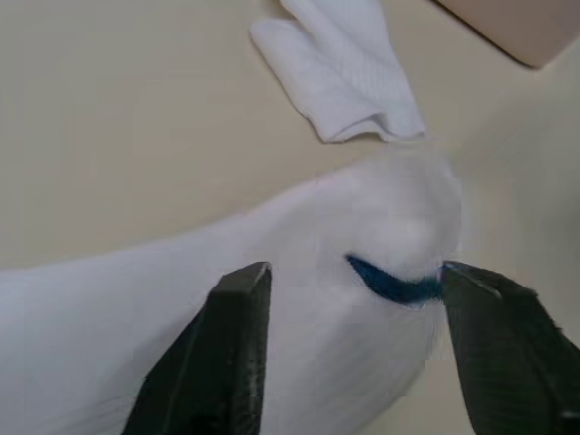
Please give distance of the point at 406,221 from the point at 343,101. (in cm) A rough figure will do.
Roughly 10 cm in a straight line.
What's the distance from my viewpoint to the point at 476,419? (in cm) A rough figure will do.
It's 8 cm away.
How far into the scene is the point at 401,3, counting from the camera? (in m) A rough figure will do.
The camera is 0.32 m from the point at 401,3.
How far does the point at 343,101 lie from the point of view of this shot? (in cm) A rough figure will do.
Estimated at 21 cm.
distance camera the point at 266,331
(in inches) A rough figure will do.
Its depth is about 3 in.
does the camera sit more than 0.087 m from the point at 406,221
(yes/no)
Yes
